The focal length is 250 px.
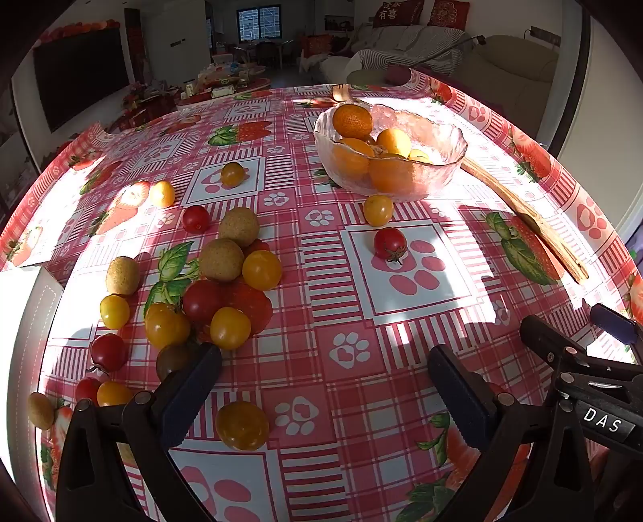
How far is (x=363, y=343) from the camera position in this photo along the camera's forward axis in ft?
0.379

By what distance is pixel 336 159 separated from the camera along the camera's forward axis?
5.92 inches

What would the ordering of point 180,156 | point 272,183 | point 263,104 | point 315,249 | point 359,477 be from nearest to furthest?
point 359,477 → point 315,249 → point 272,183 → point 180,156 → point 263,104

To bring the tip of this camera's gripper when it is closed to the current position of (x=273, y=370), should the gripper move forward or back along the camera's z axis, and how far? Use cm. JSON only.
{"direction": "back", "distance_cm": 2.3}

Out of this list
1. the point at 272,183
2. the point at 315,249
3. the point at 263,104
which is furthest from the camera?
the point at 263,104

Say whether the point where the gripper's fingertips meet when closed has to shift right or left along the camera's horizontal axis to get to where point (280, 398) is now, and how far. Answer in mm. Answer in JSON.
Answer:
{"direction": "left", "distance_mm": 19}

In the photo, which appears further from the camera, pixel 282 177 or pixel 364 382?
pixel 282 177

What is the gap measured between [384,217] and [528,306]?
0.118m

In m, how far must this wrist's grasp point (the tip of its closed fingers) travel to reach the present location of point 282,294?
0.033

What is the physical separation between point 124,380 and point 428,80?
2.021 feet

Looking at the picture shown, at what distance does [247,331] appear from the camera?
109 mm

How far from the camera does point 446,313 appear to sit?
0.124 metres

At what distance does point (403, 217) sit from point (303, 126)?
20.0 centimetres

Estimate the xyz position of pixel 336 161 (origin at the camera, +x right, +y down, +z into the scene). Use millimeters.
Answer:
(8, -74, 151)

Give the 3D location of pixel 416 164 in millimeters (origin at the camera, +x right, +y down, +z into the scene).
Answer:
(54, -64, 128)

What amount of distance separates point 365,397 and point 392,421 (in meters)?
0.017

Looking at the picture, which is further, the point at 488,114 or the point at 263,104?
the point at 263,104

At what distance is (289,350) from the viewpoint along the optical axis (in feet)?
0.372

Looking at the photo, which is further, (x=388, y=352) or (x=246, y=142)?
(x=246, y=142)

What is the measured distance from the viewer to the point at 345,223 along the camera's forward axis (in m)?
0.164

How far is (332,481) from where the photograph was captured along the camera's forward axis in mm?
77

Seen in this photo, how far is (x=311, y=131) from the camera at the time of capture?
0.868ft

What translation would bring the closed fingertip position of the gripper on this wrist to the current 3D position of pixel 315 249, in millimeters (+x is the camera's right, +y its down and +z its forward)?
(-5, -50, 20)

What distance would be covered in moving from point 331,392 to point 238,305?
0.215 ft

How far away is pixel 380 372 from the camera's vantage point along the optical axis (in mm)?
107

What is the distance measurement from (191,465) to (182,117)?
52.7 centimetres

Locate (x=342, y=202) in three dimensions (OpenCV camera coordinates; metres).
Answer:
(0.014, -0.053, 0.178)
